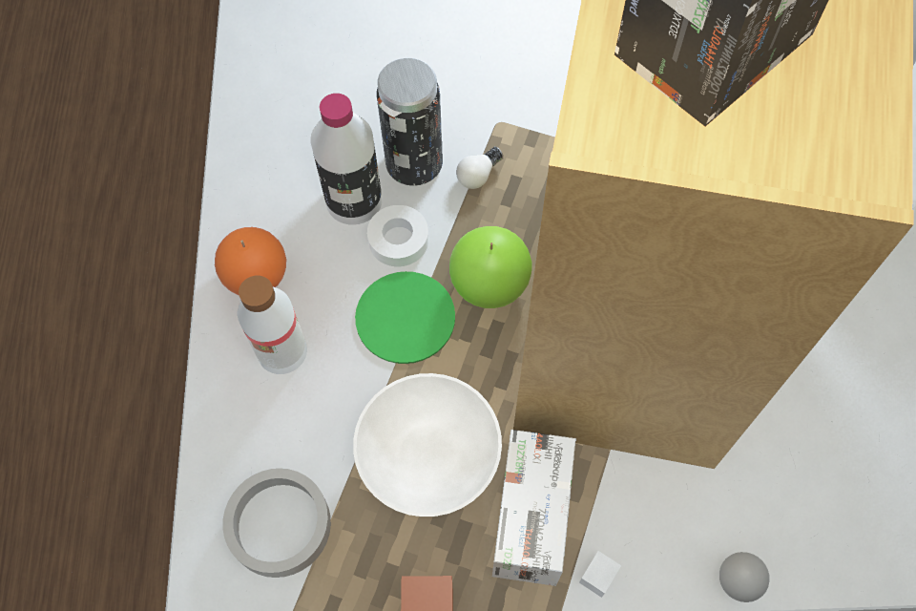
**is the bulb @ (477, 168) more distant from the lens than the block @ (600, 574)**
Yes.

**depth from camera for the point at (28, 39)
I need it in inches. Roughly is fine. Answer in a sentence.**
That's 86 inches.

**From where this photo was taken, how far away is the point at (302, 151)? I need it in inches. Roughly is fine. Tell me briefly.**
Roughly 43 inches from the viewpoint.

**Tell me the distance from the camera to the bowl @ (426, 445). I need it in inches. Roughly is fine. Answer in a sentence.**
The depth is 37 inches.

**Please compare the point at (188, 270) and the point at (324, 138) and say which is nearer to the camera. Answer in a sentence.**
The point at (324, 138) is nearer the lens.

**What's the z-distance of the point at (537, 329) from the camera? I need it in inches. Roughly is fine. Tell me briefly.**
Maybe 29 inches.

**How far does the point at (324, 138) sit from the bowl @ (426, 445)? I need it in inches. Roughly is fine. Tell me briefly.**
Around 12 inches.

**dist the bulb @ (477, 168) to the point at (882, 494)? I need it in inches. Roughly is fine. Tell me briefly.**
Close to 20 inches.

